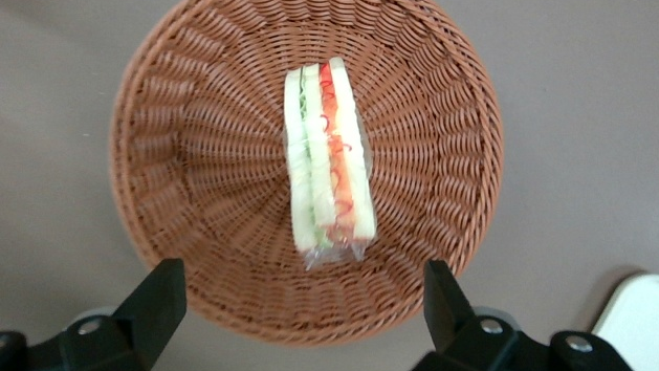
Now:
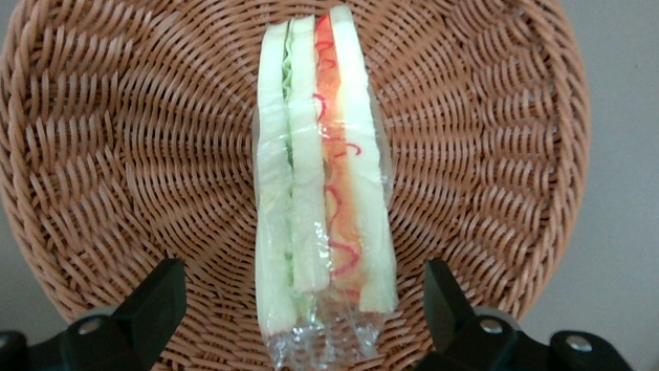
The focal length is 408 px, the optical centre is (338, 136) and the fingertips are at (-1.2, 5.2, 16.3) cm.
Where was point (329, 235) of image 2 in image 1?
[334, 197]
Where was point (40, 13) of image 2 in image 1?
[144, 68]
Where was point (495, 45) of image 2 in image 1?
[440, 79]
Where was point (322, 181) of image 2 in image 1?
[329, 166]
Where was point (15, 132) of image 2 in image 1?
[125, 145]
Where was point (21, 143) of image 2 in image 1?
[128, 152]
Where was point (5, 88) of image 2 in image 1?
[118, 117]
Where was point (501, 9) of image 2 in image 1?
[441, 57]
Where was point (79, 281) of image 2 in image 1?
[162, 249]
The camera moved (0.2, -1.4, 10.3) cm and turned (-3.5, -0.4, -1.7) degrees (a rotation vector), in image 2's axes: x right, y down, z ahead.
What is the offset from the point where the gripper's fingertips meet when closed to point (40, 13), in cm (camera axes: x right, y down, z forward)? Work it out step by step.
Same point in image 1: (144, 68)
Lens distortion: small
Without the rotation = (144, 68) rotated by (3.5, 0.4, 1.7) degrees = (148, 37)
Shift in x = 148 - 40 = 108 px
Pixels from centre = 148 - 338 = -190 px
Depth = (focal length * move right - pixels from centre * move ahead) / shift = (408 * 0.2 - (-190) * 10.3) / 108 = (81.6 - (-1957)) / 108 = 2038.6 / 108 = 18.9 cm
Right of the camera = (x - centre x) * depth / focal length = (40 - 338) * 18.9 / 408 = -13.8 cm
Down from the camera = (y - centre y) * depth / focal length = (13 - 136) * 18.9 / 408 = -5.7 cm
From the fingertips = (right, down, depth) - fingertips = (-13.8, -5.7, 18.9) - (-1.2, 5.2, 16.3) = (-12.6, -10.9, 2.6) cm
Is that point where the fingertips would close? no
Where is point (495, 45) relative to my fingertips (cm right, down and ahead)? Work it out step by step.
Same point in image 1: (440, 79)
Lens distortion: small
Without the rotation = (440, 79) rotated by (3.5, 0.4, 1.7) degrees = (446, 56)
Shift in x = 446 - 495 = -49 px
Pixels from centre = 446 - 338 = 108 px
Depth = (focal length * move right - pixels from centre * move ahead) / shift = (408 * 0.2 - 108 * 10.3) / (-49) = (81.6 - 1112.4) / (-49) = -1030.8 / (-49) = 21.0 cm
Right of the camera = (x - centre x) * depth / focal length = (495 - 338) * 21.0 / 408 = 8.1 cm
Down from the camera = (y - centre y) * depth / focal length = (45 - 136) * 21.0 / 408 = -4.7 cm
From the fingertips = (right, down, depth) - fingertips = (8.1, -4.7, 21.0) - (-1.2, 5.2, 16.3) = (9.3, -9.9, 4.7) cm
Is that point where the fingertips would close? no
